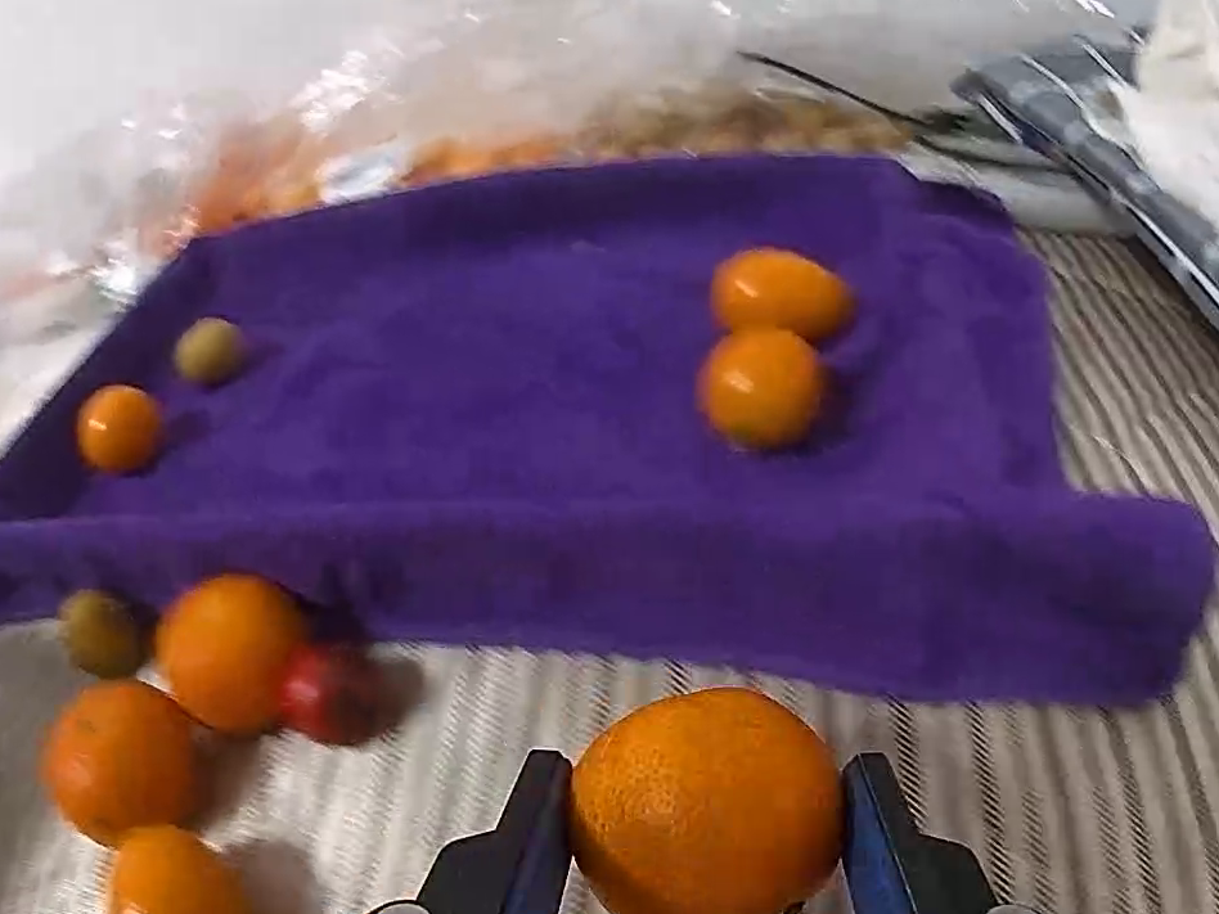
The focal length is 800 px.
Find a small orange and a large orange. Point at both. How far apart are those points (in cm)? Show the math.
Small orange: pixel (174, 895), depth ≈ 11.8 cm
Large orange: pixel (709, 801), depth ≈ 10.1 cm
Gap in the image plane ≈ 10.7 cm
Depth gap = 11.8 - 10.1 = 1.7 cm
Total distance = sqrt(gap in the image plane^2 + depth gap^2) = sqrt(10.7^2 + 1.7^2) = 10.8 cm
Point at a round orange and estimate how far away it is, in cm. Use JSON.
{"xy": [230, 633], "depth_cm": 15.7}
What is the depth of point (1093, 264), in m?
0.290
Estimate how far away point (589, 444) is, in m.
0.219
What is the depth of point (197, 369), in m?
0.259
